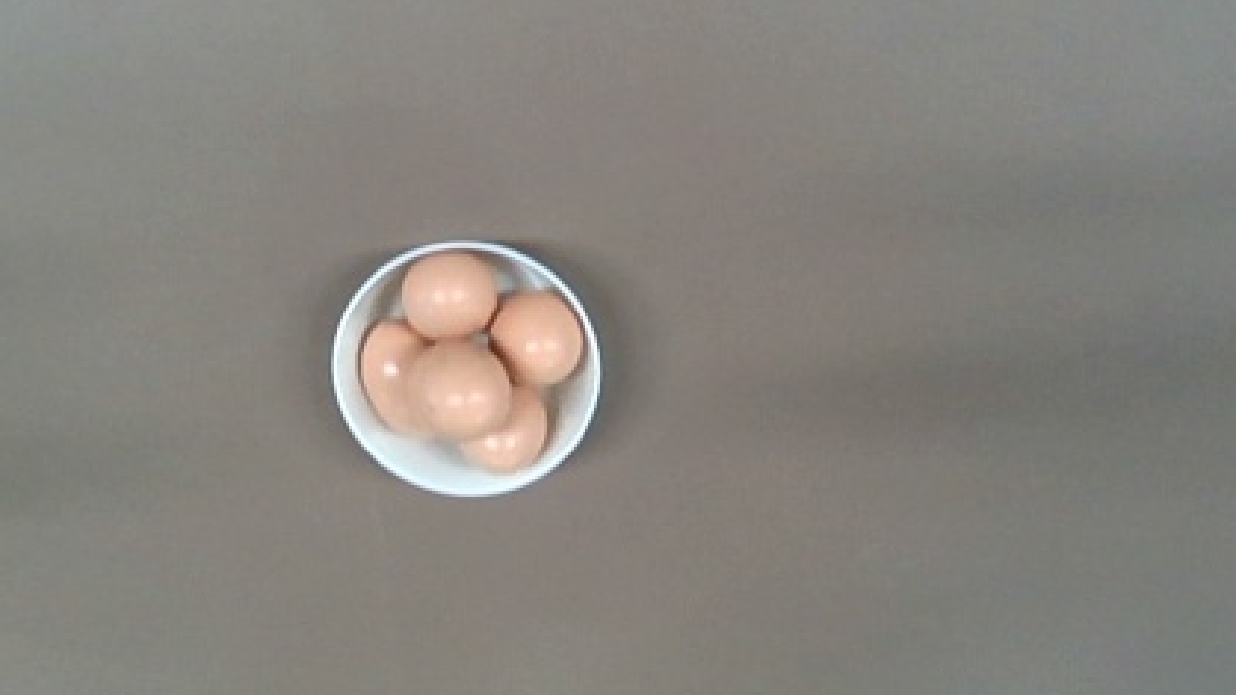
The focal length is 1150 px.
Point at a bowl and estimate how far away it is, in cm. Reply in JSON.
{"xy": [436, 468], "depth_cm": 53.5}
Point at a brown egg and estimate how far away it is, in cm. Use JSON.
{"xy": [450, 291], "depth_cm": 49.5}
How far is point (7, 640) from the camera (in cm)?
61.1
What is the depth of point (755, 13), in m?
0.507
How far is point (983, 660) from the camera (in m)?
0.607
